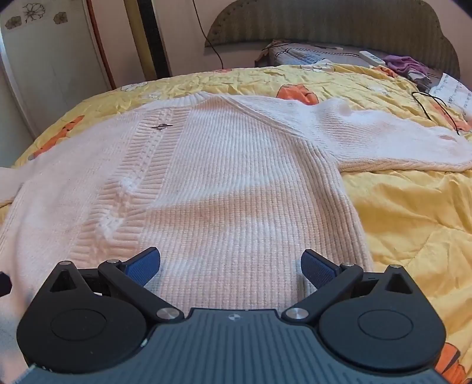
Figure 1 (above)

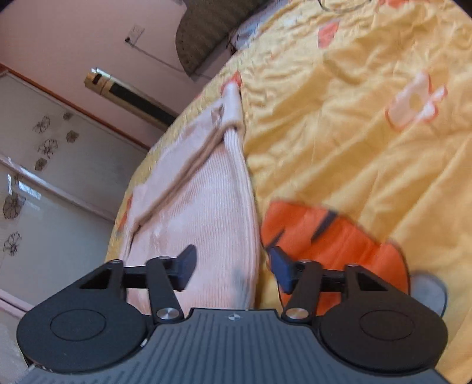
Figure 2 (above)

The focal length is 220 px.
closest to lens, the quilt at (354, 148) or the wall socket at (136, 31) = the quilt
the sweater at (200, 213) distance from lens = 305 mm
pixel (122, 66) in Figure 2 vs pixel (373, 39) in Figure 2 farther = pixel (122, 66) in Figure 2
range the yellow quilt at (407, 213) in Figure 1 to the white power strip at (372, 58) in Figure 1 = 996 mm
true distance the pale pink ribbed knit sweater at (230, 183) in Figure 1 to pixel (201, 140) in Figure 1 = 101 mm
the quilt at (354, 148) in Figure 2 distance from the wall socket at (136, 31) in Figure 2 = 1602 mm
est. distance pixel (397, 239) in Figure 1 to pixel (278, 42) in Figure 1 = 1281 mm
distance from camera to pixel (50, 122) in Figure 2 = 1134 mm
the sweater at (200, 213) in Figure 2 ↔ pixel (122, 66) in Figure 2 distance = 1537 mm
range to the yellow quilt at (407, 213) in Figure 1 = 166 mm
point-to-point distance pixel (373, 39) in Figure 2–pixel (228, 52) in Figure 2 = 1330 mm
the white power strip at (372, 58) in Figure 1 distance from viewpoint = 720 mm
